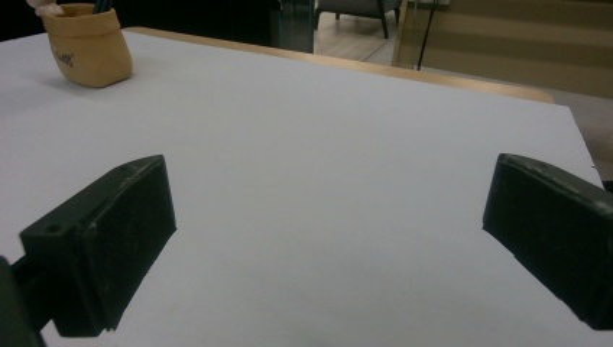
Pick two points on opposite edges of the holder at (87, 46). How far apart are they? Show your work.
True span ≈ 7.8 cm
Edge pixels: (54, 55), (121, 32)
Apparent span = √((121 − 54)² + (55 − 32)²) = 71 px
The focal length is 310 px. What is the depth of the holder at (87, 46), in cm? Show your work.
Depth = focal length × true span ÷ apparent span = 310 × 7.8 ÷ 71 = 34.1 cm
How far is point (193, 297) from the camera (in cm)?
16.1
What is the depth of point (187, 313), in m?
0.154
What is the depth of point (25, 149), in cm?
26.7
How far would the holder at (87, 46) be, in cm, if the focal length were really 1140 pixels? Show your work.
Depth = focal length × true span ÷ apparent span = 1140 × 7.8 ÷ 71 = 125.2 cm
